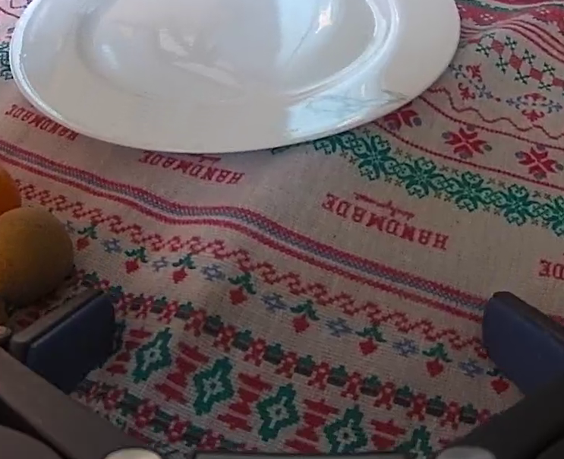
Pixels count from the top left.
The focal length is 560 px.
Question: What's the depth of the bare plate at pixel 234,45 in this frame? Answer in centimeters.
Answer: About 23.5 cm.

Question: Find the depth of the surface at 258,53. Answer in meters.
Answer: I'd estimate 0.229 m.

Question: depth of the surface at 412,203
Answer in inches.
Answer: Depth: 7.1 in.

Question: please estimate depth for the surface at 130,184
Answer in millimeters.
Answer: Roughly 186 mm from the viewpoint.

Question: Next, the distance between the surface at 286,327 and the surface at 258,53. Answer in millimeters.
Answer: That's roughly 126 mm.

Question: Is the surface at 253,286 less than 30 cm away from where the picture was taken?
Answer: yes

